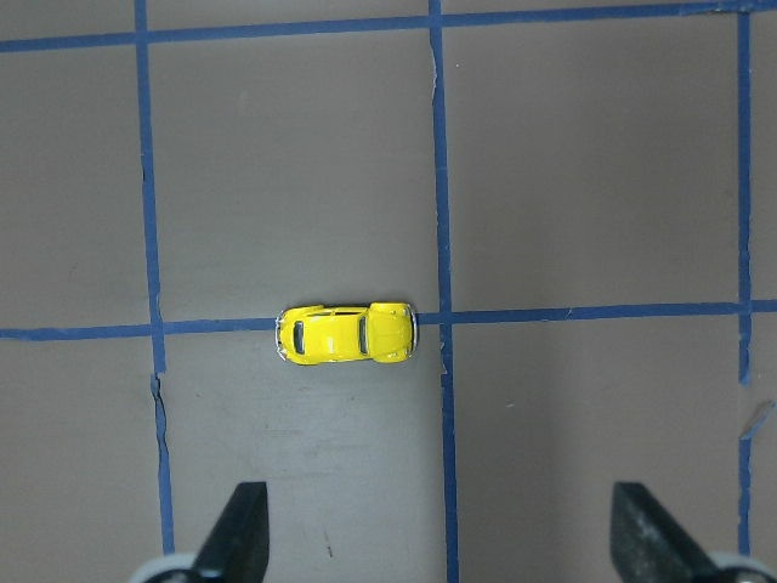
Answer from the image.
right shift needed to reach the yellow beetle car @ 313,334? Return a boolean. False
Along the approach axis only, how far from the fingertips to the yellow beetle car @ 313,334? 27.9 cm
